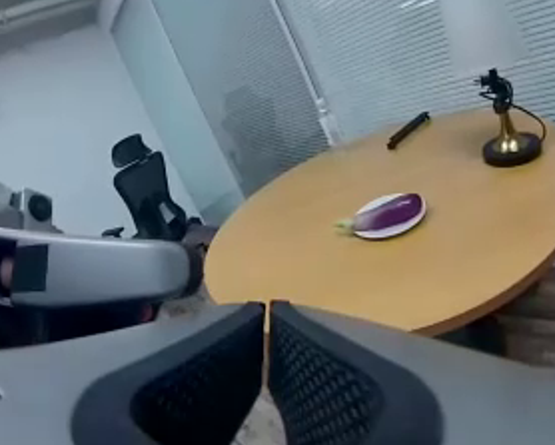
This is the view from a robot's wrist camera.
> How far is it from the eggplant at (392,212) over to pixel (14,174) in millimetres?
3230 millimetres
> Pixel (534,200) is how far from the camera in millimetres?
428 millimetres
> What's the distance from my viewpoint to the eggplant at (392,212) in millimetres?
560 millimetres
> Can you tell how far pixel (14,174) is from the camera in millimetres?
2305 millimetres
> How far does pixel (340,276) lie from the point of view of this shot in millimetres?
527 millimetres
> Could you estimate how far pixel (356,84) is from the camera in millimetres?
1184 millimetres
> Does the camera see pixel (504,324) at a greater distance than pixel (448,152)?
yep
